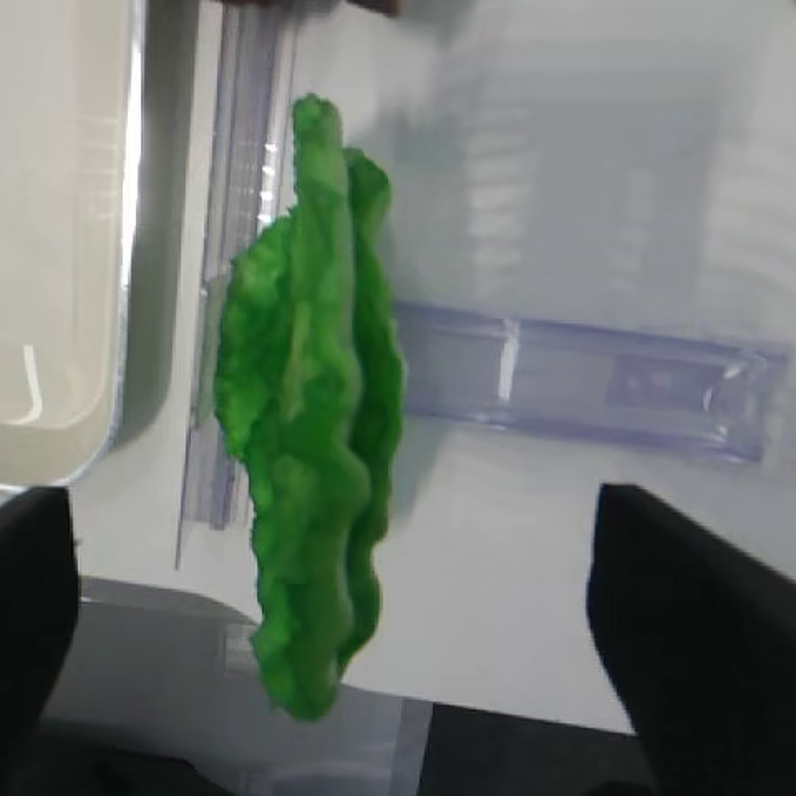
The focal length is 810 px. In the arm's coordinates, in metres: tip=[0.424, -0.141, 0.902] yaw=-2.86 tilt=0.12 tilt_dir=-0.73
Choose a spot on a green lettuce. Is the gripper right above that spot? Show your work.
Green lettuce: pixel (304, 480)
Where the gripper would land: (331, 538)
Gap right in the image ≈ -0.004 m
Gap up in the image ≈ 0.009 m
Image right, in the arm's axes = (cos(yaw), sin(yaw)) = (cos(-2.86), sin(-2.86)) = (-0.961, -0.278)
Image up, in the arm's axes = (-sin(yaw), cos(yaw)) = (0.278, -0.961)
Move = gap right · image right + gap up · image up = -0.004 · (-0.961, -0.278) + 0.009 · (0.278, -0.961) = (0.006, -0.008) m
New position = tip + move = (0.424, -0.141) + (0.006, -0.008) = (0.430, -0.149) m
Length of the move = √(0.006² + (-0.008)²) = 0.010 m
Lined up (within 0.02 m)? 0.010 < 0.02, so yes
